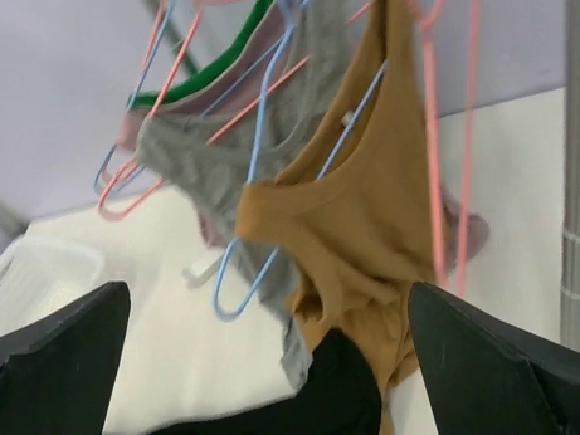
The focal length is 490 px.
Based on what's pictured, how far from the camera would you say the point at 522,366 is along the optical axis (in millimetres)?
85

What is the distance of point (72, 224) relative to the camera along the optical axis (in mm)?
1032

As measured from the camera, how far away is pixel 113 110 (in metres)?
0.843

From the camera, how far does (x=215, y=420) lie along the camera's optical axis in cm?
61.3

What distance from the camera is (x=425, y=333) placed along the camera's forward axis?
135 millimetres

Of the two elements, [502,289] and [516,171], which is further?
[516,171]

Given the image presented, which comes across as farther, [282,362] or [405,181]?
[282,362]

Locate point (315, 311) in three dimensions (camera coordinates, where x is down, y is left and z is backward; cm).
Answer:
(9.5, -2.5, -49.7)

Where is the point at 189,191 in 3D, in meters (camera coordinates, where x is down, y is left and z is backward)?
(-0.027, 0.106, -0.515)

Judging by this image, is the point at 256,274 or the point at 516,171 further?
the point at 516,171

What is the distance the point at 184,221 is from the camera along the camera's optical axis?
904 mm

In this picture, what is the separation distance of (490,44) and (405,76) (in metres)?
0.337

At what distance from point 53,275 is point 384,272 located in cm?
67.1

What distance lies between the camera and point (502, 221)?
668mm

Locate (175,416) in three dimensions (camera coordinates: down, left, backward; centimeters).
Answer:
(27.2, 15.6, -65.9)

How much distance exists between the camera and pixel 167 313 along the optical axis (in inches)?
30.64

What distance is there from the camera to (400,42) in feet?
1.494

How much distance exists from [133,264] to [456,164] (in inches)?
22.58

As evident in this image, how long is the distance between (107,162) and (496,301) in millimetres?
712

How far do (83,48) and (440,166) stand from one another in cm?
57.8

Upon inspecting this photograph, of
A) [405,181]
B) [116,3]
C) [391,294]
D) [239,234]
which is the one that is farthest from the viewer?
[116,3]

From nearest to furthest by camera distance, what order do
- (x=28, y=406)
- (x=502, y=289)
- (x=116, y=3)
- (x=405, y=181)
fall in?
(x=28, y=406) → (x=405, y=181) → (x=502, y=289) → (x=116, y=3)

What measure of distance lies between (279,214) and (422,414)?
330 mm
